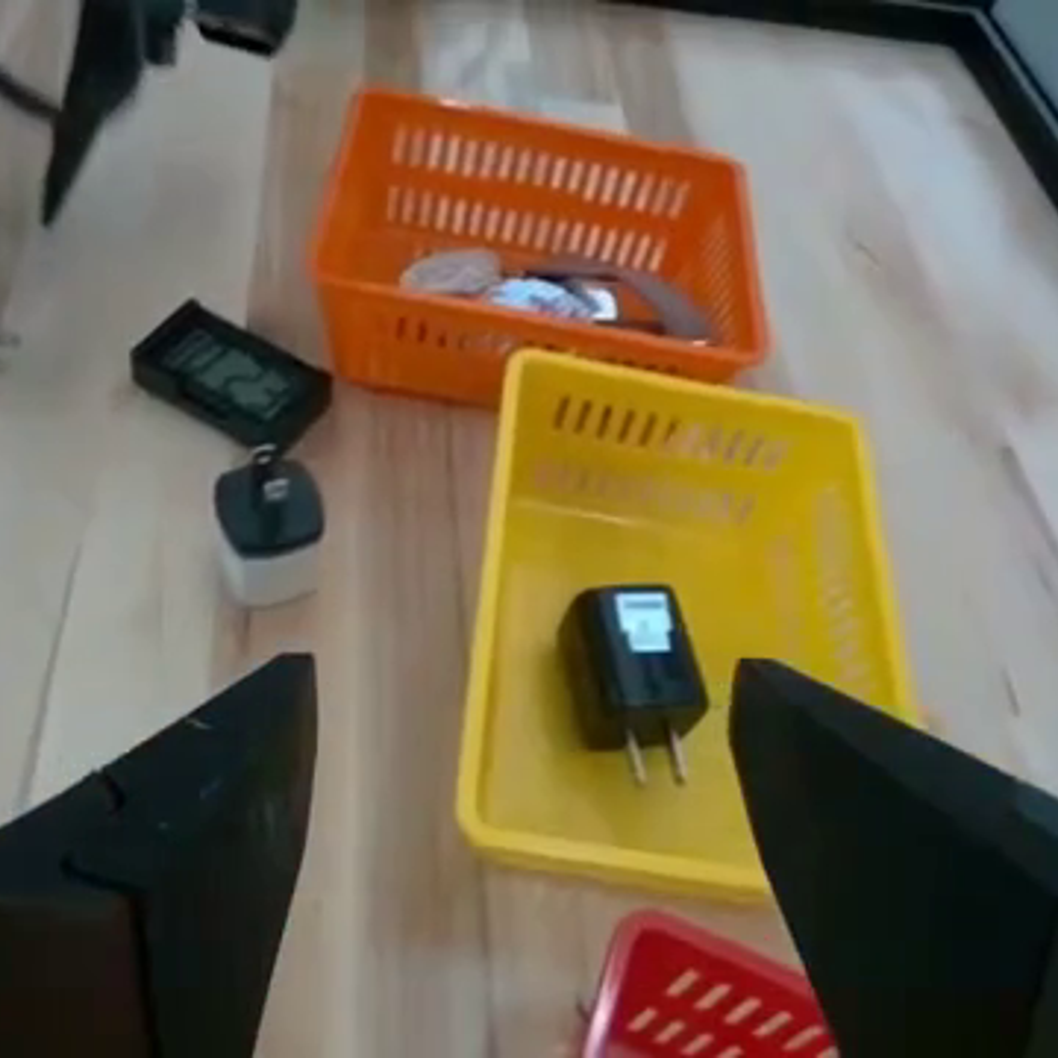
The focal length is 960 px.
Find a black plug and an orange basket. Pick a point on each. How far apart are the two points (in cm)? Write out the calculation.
Black plug: at (633, 677), depth: about 26.0 cm
Orange basket: at (456, 177), depth: about 38.0 cm
Offset in the image plane: about 18.7 cm
Depth offset = 38.0 - 26.0 = 12.0 cm
Straight-line distance = sqrt(offset in the image plane^2 + depth offset^2) = sqrt(18.7^2 + 12.0^2) = 22.2 cm
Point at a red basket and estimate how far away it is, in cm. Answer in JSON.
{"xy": [700, 1000], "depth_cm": 21.2}
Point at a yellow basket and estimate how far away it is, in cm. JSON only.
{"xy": [680, 483], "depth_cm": 32.3}
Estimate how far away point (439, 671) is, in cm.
29.1
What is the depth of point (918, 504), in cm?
35.9
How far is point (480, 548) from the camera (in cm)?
31.9
